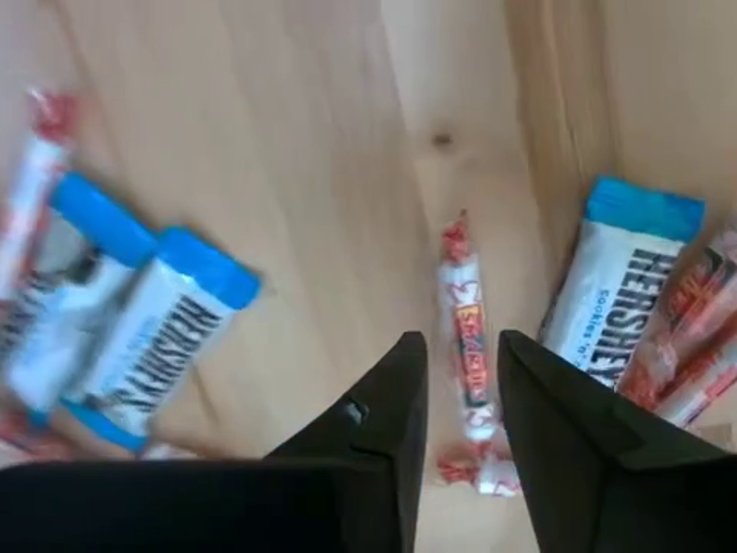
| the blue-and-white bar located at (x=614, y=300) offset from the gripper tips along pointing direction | 3.7 centimetres. |
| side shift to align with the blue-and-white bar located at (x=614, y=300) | Right 4.4 centimetres. |
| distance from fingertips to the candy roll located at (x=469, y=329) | 4.9 centimetres. |
